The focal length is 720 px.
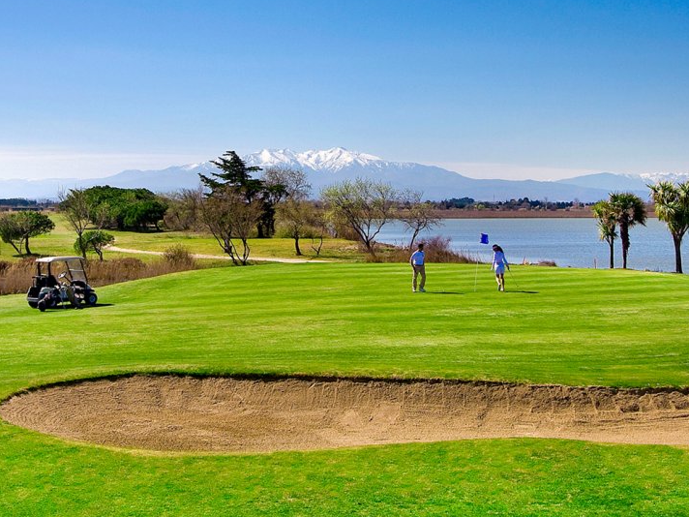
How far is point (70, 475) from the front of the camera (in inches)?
413

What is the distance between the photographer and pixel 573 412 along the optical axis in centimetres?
1394

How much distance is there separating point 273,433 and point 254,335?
6980 mm

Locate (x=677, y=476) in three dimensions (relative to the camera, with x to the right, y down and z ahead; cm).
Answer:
(477, 312, 1034)

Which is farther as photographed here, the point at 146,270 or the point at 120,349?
the point at 146,270

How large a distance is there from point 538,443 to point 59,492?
287 inches

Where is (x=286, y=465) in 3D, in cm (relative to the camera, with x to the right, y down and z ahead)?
(-88, 317, 1102)

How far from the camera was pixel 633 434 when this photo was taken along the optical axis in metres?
13.2

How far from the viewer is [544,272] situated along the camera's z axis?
116 ft

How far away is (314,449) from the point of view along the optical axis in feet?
40.0

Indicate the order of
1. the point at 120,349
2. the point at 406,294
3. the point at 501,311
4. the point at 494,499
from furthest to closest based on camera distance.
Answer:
the point at 406,294 > the point at 501,311 > the point at 120,349 > the point at 494,499

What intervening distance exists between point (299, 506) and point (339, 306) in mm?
15789

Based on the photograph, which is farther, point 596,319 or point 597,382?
point 596,319

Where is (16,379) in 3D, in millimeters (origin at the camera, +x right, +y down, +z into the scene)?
(-7272, 2675, 15876)

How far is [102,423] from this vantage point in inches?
541

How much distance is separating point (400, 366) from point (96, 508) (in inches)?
323

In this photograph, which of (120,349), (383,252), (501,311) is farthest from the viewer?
(383,252)

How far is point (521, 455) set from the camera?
11.2m

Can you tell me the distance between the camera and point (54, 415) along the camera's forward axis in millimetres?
13864

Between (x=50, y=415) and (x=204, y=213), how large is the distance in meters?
53.2

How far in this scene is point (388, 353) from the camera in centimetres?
1755

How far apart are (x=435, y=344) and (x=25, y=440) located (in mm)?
10081

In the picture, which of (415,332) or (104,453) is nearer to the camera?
(104,453)
